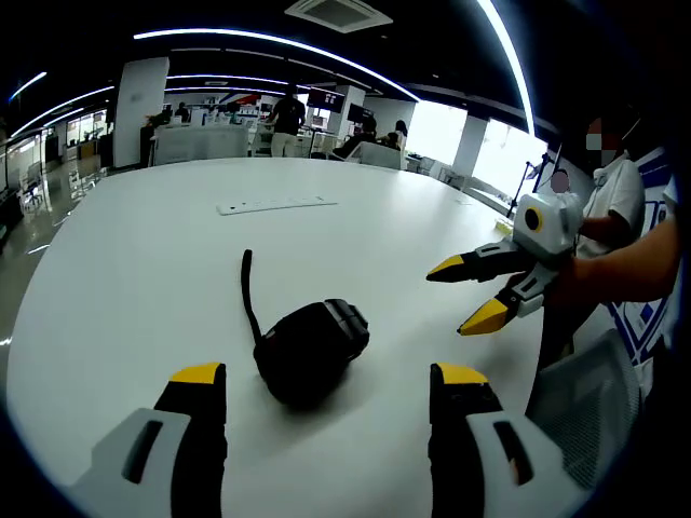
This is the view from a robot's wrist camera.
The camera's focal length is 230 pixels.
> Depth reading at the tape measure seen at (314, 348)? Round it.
0.13 m.
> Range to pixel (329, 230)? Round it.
0.44 m.
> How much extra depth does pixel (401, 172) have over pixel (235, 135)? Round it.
0.64 m.
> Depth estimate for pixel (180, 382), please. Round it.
0.07 m.
